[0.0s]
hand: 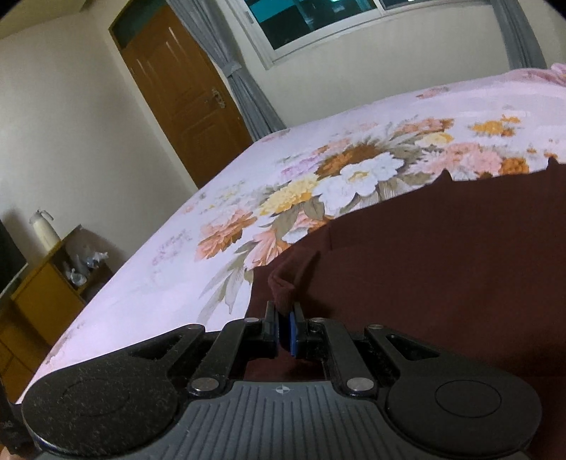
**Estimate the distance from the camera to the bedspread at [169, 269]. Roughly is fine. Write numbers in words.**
Forty-one centimetres.

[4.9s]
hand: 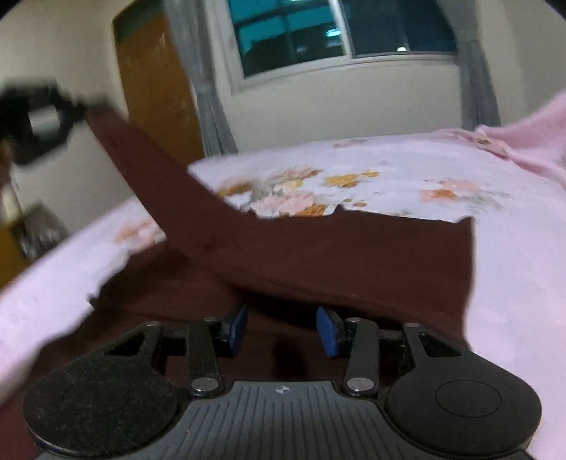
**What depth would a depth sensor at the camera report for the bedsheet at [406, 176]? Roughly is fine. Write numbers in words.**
Forty-three centimetres.

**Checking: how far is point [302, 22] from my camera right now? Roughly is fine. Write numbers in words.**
One hundred thirty-seven centimetres.

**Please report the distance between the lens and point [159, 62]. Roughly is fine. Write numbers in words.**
One hundred seventy-three centimetres.

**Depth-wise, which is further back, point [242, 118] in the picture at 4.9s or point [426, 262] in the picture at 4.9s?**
Point [242, 118] in the picture at 4.9s.

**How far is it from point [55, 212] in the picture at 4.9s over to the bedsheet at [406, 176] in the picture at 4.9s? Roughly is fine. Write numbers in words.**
Two hundred thirty-three centimetres.

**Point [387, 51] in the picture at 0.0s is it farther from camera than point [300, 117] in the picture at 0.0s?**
No.

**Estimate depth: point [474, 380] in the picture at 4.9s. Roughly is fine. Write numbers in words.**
Five centimetres.

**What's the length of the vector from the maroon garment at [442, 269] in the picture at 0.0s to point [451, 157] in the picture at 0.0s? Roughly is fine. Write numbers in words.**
Twenty-one centimetres.

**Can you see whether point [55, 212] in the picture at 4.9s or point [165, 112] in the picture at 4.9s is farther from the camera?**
Point [165, 112] in the picture at 4.9s.

